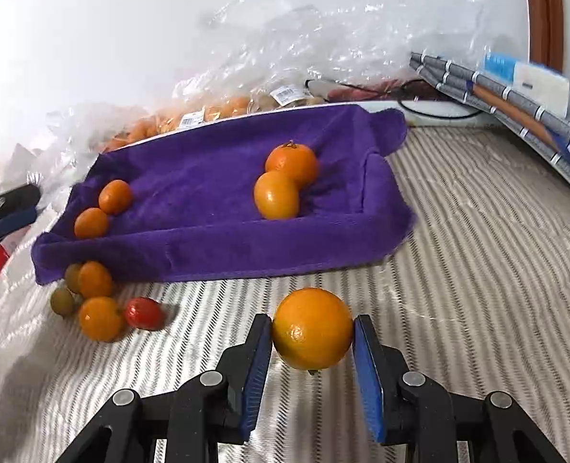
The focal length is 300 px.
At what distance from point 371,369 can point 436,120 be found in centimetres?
32.4

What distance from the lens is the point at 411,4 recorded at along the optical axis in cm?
35.2

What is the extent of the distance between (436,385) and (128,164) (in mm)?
423

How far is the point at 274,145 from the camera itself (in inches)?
12.62

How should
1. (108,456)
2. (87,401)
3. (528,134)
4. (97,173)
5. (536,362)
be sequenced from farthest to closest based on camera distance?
(97,173) → (528,134) → (87,401) → (536,362) → (108,456)

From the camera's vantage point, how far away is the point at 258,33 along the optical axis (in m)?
0.41

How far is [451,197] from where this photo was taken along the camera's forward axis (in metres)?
0.21

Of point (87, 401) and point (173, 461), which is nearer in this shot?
point (173, 461)

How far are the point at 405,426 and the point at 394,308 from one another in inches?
3.87

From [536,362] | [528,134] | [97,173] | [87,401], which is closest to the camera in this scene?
[536,362]

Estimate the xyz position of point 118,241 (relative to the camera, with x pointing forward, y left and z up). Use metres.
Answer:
(0.196, 0.125, -0.006)

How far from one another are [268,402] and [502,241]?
181 mm

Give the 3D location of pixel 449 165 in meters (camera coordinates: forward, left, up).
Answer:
(0.247, -0.155, 0.066)

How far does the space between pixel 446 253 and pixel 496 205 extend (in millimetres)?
77

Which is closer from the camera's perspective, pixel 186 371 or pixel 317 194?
pixel 186 371

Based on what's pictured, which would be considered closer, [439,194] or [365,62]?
[439,194]

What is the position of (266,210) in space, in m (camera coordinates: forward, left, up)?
(0.203, 0.013, 0.014)

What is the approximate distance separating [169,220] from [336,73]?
284 millimetres

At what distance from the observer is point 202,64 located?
1.474 feet

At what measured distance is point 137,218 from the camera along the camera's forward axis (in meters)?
0.28

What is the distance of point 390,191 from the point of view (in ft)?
0.58

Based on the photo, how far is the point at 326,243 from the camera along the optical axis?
0.17 m

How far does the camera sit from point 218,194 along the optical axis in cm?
27.2
